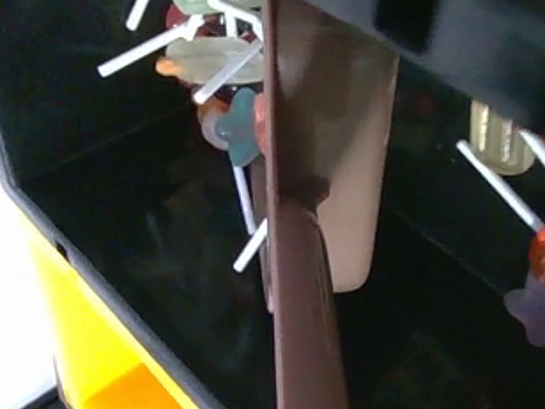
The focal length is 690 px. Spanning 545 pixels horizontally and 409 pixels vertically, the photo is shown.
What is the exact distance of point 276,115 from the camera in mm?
112

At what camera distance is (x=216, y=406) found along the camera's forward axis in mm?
151

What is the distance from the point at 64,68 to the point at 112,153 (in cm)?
2.9

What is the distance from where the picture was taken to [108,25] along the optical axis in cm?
19.0

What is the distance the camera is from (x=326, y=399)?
0.270 ft

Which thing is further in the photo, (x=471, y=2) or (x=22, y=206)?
(x=22, y=206)

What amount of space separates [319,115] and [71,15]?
0.096 m

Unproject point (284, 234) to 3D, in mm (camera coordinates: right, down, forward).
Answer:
(2, 5, 104)

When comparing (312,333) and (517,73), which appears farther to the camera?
(312,333)

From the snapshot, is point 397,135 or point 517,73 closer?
point 517,73

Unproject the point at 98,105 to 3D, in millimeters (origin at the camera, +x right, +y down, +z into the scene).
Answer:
(-49, -28, 200)

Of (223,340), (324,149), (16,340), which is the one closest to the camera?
(324,149)

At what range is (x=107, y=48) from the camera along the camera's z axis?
192 millimetres

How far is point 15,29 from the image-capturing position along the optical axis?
172 mm

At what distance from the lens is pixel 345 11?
66mm

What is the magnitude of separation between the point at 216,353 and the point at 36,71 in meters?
0.086

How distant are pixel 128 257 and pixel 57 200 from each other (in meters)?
0.029

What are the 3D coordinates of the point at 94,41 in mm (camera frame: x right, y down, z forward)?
(-47, -43, 189)

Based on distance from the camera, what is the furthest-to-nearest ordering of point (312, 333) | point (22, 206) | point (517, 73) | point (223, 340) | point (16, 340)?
point (16, 340), point (22, 206), point (223, 340), point (312, 333), point (517, 73)

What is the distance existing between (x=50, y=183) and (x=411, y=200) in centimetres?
10.0

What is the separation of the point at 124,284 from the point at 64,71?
5.9 centimetres

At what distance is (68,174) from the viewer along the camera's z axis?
0.199 m

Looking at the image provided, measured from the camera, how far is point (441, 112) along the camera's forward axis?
0.162m
